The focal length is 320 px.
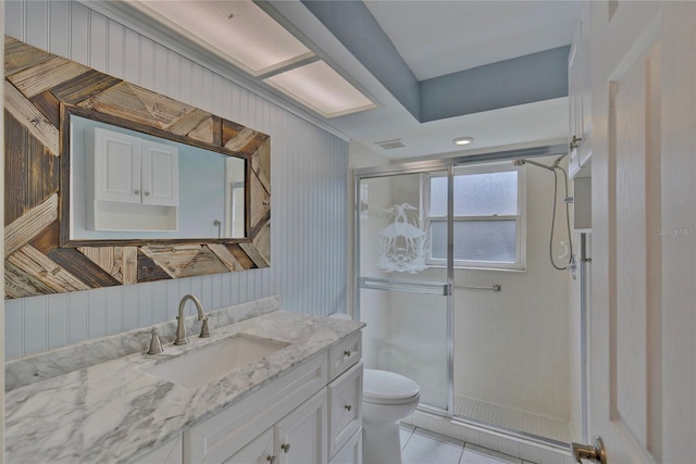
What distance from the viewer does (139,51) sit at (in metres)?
1.19

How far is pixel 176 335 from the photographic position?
1.27 metres

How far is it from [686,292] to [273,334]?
1325 mm

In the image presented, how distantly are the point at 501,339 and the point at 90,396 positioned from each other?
273cm

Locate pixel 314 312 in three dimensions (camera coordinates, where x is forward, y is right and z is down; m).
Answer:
(2.17, -0.23, 0.55)

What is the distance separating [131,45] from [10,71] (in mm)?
389

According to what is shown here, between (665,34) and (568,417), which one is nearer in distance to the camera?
(665,34)

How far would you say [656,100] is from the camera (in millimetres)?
421

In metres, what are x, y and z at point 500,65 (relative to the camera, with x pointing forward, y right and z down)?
(1.95, 0.93, -1.01)

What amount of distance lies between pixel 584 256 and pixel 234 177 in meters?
1.87

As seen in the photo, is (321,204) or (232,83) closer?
(232,83)

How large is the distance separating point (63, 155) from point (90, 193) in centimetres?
13

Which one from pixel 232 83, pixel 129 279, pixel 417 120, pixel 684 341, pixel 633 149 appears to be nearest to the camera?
pixel 684 341

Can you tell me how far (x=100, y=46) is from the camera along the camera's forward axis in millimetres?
1085

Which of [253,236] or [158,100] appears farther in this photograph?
[253,236]

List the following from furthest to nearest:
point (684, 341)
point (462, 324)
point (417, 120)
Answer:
point (462, 324), point (417, 120), point (684, 341)

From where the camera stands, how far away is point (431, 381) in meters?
2.49

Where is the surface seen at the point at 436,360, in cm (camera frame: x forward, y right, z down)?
(249, 69, 100)

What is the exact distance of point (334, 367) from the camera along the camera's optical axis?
1.36 metres

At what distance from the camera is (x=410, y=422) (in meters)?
2.38

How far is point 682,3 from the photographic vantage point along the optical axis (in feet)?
1.13

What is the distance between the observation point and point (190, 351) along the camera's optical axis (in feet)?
3.97

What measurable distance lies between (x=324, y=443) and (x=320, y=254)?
1185mm
